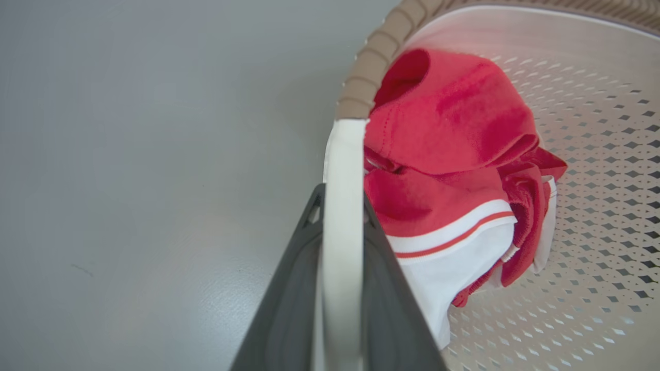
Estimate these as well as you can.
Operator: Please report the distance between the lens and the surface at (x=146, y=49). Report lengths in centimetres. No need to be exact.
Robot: 19 centimetres
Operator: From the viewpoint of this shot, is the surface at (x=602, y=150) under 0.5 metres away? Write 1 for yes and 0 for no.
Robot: 1
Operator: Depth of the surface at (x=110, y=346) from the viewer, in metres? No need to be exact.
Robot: 0.20 metres
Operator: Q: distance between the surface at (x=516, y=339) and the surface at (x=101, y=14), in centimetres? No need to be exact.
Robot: 42 centimetres
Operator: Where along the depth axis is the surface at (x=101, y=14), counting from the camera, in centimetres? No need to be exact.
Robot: 18 centimetres
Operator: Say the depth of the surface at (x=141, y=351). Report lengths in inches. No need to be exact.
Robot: 8 inches
